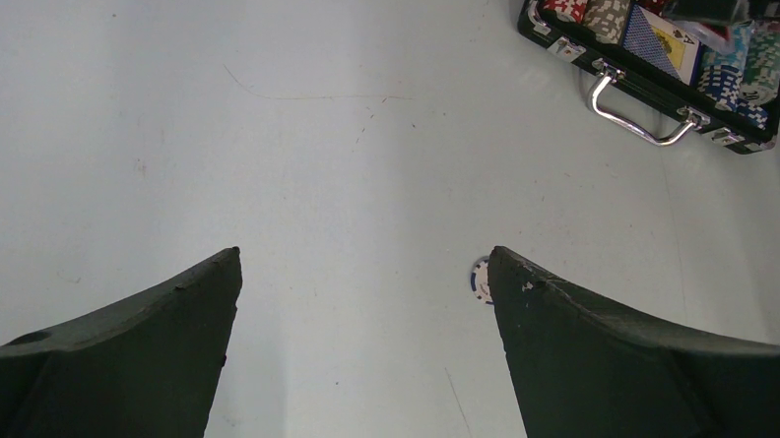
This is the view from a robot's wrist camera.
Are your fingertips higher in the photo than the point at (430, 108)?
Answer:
No.
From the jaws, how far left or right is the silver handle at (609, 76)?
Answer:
236 millimeters right.
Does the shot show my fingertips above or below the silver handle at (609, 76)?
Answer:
Below.
